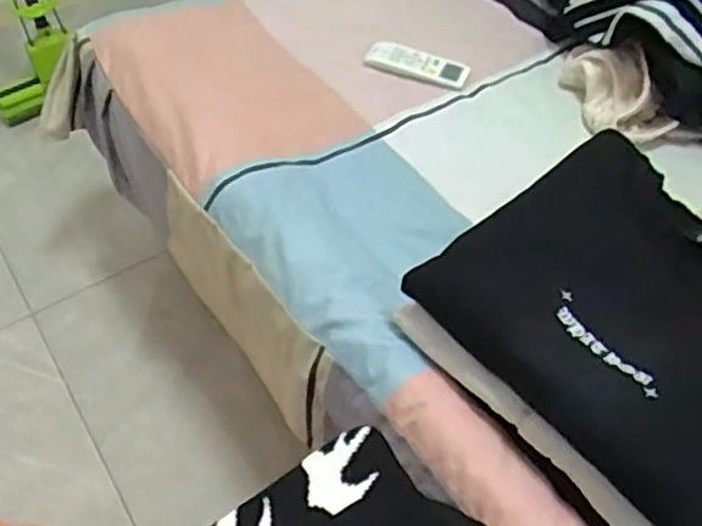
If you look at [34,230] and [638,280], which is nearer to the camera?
[638,280]

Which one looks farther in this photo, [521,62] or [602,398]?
[521,62]

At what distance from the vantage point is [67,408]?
1.044 m

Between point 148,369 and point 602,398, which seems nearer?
point 602,398

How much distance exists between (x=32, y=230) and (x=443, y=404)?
923mm

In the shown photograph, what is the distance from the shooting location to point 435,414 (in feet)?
1.968

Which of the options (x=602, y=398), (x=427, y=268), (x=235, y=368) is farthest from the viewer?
(x=235, y=368)

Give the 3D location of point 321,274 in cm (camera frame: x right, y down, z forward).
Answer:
(-2.8, 1.1, 68.1)

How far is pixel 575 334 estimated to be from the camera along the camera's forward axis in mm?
561

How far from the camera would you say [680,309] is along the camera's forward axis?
0.566 meters

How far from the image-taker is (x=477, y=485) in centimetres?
55.2

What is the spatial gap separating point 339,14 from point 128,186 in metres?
0.376

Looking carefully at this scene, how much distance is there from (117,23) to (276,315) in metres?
0.483

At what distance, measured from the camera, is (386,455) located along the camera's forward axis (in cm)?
40.6

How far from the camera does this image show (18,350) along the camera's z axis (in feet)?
3.640

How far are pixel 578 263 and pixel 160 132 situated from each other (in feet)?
1.622

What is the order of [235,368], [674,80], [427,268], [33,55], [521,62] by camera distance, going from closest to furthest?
[427,268]
[674,80]
[521,62]
[235,368]
[33,55]

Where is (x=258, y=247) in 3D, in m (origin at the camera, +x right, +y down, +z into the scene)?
(-0.091, -0.015, 0.714)

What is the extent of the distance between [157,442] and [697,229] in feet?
2.481

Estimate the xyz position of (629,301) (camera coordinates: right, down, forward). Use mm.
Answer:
(220, 30, 572)

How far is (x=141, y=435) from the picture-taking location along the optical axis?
3.403 ft

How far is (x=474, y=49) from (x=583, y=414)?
0.625 metres

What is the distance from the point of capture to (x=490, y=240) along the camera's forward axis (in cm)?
61.2
